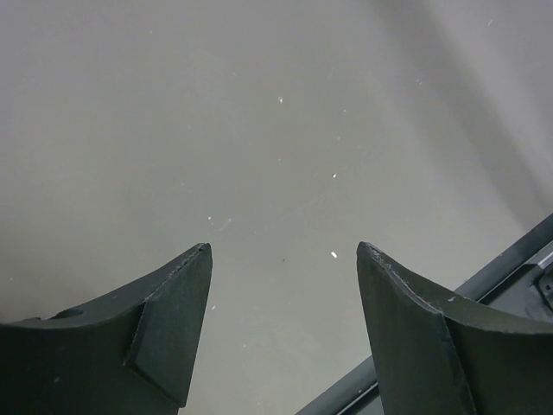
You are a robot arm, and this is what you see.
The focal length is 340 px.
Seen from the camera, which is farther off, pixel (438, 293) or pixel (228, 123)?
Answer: Pixel (228, 123)
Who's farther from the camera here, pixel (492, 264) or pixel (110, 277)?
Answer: Pixel (492, 264)
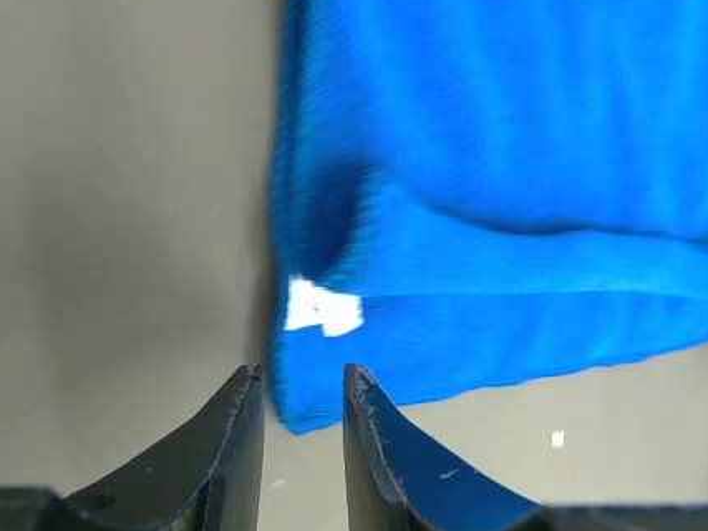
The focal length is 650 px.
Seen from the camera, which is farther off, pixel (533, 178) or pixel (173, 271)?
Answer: Pixel (533, 178)
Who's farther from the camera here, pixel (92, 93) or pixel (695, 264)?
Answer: Pixel (695, 264)
